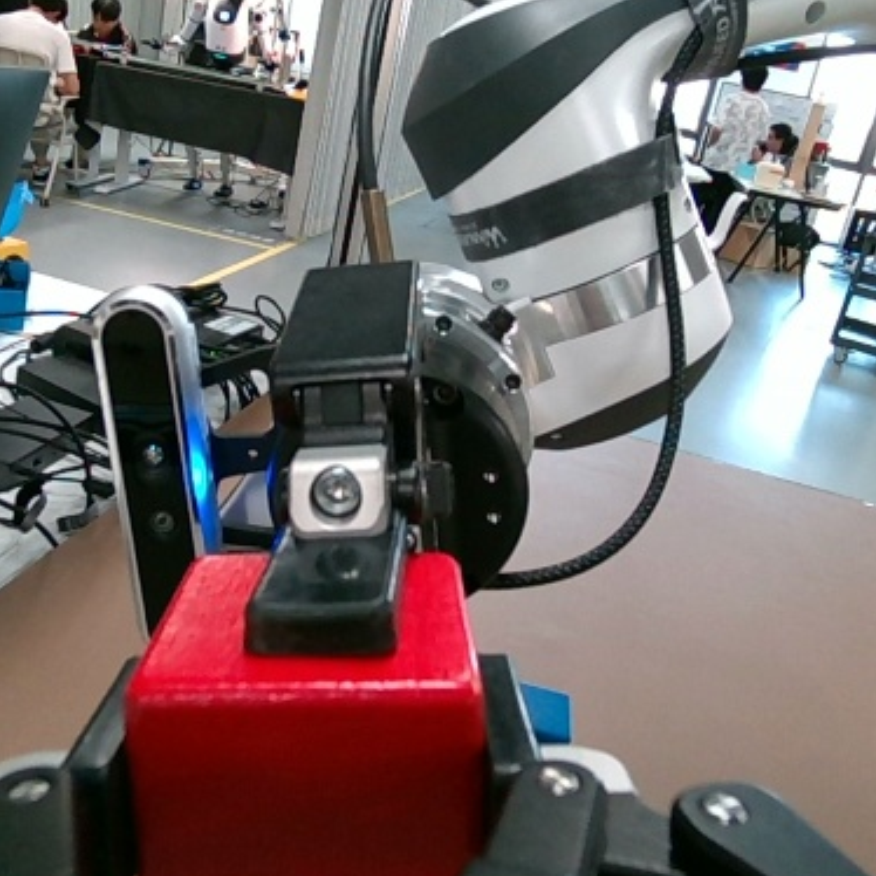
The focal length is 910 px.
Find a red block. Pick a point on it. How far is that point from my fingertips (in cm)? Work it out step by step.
Where the fingertips would meet: at (320, 702), depth: about 16.4 cm
Red block: at (315, 783), depth: about 12.4 cm
Ahead = object depth - fingertip depth = 12.4 - 16.4 = -4.0 cm
Right of the fingertips: about 0.2 cm
Down from the fingertips: about -0.4 cm
Straight-line distance = sqrt(ahead^2 + right^2 + down^2) = sqrt((-4.0)^2 + 0.2^2 + (-0.4)^2) = 4.0 cm
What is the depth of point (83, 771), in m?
0.122
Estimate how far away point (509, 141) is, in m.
0.369
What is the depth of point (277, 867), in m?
0.126
